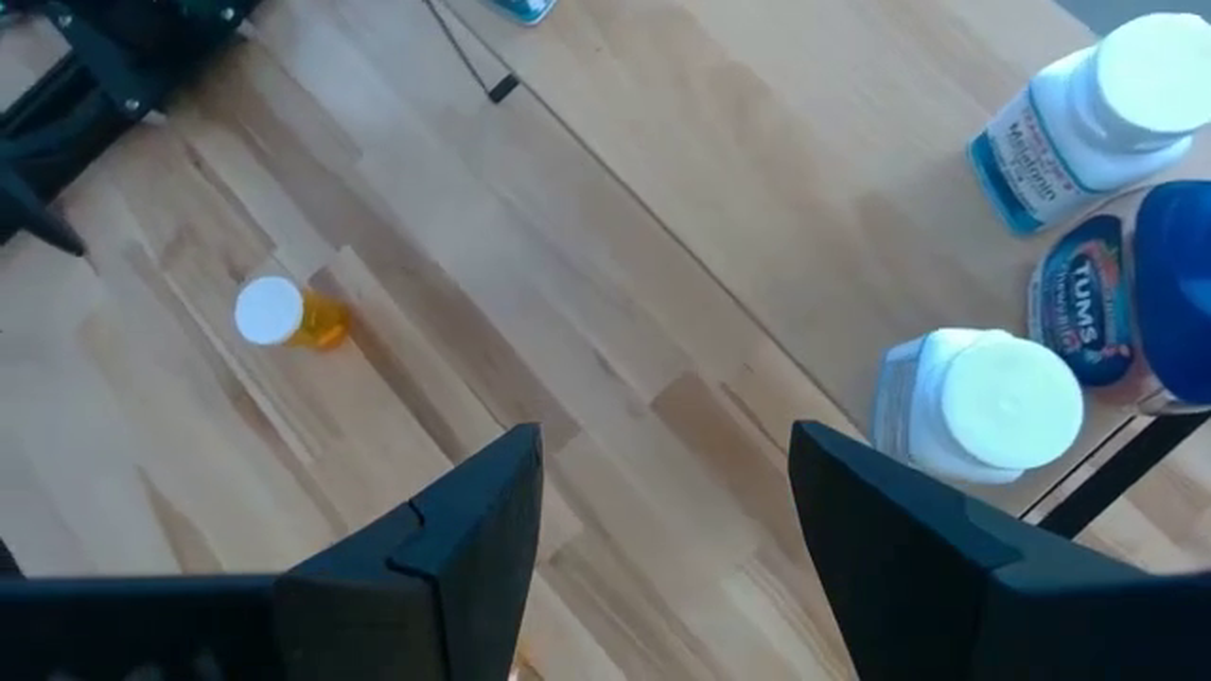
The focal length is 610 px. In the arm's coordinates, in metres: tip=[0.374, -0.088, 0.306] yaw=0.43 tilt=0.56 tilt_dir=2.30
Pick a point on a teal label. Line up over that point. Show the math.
Teal label: pixel (1083, 294)
Going straight down, the gripper lands at: (716, 446)
Gap right in the picture ~ 0.133 m
Gap up in the picture ~ 0.053 m
Picture right, in the arm's axes = (cos(yaw), sin(yaw)) = (cos(0.43), sin(0.43)) = (0.909, 0.417)
Picture up, in the arm's axes = (-sin(yaw), cos(yaw)) = (-0.417, 0.909)
Move = gap right * picture right + gap up * picture up = 0.133 * (0.909, 0.417) + 0.053 * (-0.417, 0.909) = (0.099, 0.104) m
Goal = tip + move = (0.374, -0.088) + (0.099, 0.104) = (0.473, 0.016) m
Distance to move = sqrt(0.099**2 + 0.104**2) = 0.144 m
Lined up before moving (within 0.02 m)? 0.144 >= 0.02, so no
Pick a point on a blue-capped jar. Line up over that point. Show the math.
Blue-capped jar: pixel (1121, 282)
Going straight down, the gripper lands at: (716, 446)
Gap right in the picture ~ 0.134 m
Gap up in the picture ~ 0.052 m
Picture right, in the arm's axes = (cos(yaw), sin(yaw)) = (cos(0.43), sin(0.43)) = (0.909, 0.417)
Picture up, in the arm's axes = (-sin(yaw), cos(yaw)) = (-0.417, 0.909)
Move = gap right * picture right + gap up * picture up = 0.134 * (0.909, 0.417) + 0.052 * (-0.417, 0.909) = (0.100, 0.103) m
Goal = tip + move = (0.374, -0.088) + (0.100, 0.103) = (0.474, 0.015) m
Distance to move = sqrt(0.100**2 + 0.103**2) = 0.144 m
Lined up before moving (within 0.02 m)? 0.144 >= 0.02, so no
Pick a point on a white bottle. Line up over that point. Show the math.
White bottle: pixel (1094, 129)
Going straight down, the gripper lands at: (716, 446)
Gap right in the picture ~ 0.127 m
Gap up in the picture ~ 0.100 m
Picture right, in the arm's axes = (cos(yaw), sin(yaw)) = (cos(0.43), sin(0.43)) = (0.909, 0.417)
Picture up, in the arm's axes = (-sin(yaw), cos(yaw)) = (-0.417, 0.909)
Move = gap right * picture right + gap up * picture up = 0.127 * (0.909, 0.417) + 0.100 * (-0.417, 0.909) = (0.074, 0.144) m
Goal = tip + move = (0.374, -0.088) + (0.074, 0.144) = (0.448, 0.056) m
Distance to move = sqrt(0.074**2 + 0.144**2) = 0.162 m
Lined up before moving (within 0.02 m)? 0.162 >= 0.02, so no
